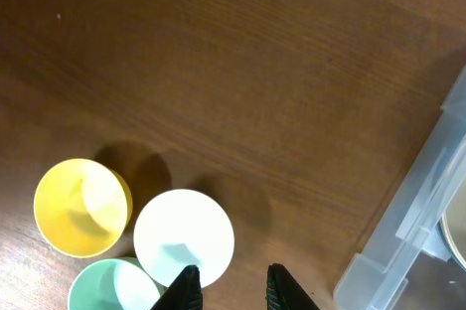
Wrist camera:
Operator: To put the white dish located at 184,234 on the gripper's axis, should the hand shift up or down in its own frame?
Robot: down
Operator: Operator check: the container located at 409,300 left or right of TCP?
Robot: right
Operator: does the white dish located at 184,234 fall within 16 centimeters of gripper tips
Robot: no
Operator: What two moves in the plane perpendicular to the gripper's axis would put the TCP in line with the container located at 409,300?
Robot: 21.6 centimeters to the right, 25.5 centimeters down
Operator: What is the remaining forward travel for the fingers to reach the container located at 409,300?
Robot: roughly 21.8 centimeters
